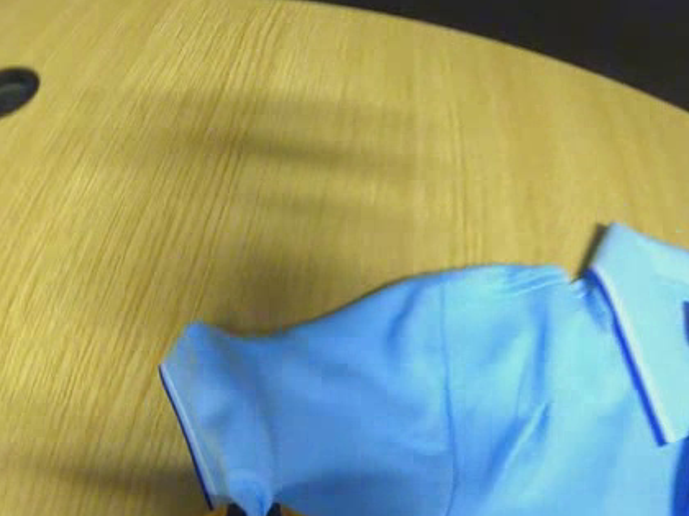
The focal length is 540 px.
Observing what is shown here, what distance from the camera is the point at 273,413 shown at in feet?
0.551

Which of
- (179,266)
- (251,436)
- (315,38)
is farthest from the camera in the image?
(315,38)

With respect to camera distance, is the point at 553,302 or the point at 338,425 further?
the point at 553,302

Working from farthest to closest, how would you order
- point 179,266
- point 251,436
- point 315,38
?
point 315,38
point 179,266
point 251,436

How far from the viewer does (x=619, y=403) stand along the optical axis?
0.653 feet

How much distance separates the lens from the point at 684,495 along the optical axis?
18.1 centimetres

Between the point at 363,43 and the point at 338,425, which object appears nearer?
the point at 338,425

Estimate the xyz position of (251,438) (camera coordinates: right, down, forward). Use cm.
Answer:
(-2.9, 6.6, 15.9)

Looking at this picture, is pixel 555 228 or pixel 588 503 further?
pixel 555 228

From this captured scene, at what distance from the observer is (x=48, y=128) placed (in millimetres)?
243

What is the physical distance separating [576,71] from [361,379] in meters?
0.306

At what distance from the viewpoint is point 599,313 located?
0.217 m

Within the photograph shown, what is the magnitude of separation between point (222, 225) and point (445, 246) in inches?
3.86

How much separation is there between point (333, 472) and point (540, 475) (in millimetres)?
81

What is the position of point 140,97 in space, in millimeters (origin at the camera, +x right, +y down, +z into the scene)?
(-108, -103, 261)

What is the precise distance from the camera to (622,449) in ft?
0.618

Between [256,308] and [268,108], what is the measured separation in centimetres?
12.8

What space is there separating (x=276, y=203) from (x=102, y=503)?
15.8cm

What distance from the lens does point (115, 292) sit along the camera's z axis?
0.646 ft

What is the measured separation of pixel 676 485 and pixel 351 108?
0.873 feet

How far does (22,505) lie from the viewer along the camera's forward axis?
144 millimetres

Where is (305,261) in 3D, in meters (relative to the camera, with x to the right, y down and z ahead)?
(-0.016, 0.001, 0.216)

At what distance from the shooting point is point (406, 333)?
19.4cm
